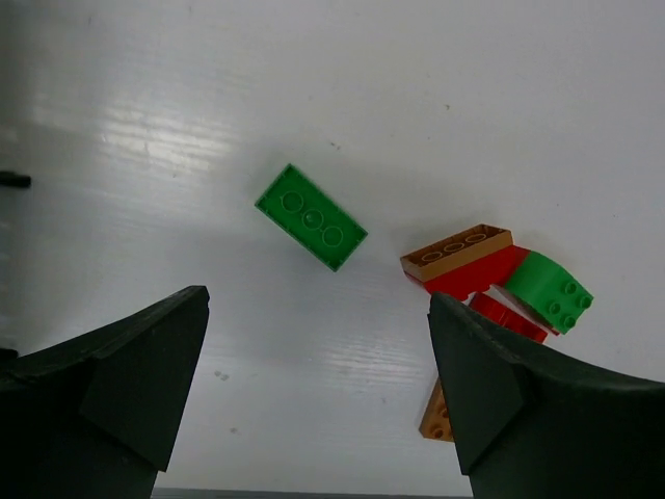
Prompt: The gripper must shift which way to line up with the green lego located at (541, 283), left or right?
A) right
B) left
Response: A

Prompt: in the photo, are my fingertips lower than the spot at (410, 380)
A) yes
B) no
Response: B

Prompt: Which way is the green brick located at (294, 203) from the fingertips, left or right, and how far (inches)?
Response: left 0.7 in

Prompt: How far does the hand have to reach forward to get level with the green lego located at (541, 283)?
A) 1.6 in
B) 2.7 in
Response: B

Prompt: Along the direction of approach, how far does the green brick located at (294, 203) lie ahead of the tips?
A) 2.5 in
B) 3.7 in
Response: B

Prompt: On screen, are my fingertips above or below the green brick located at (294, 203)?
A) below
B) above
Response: A

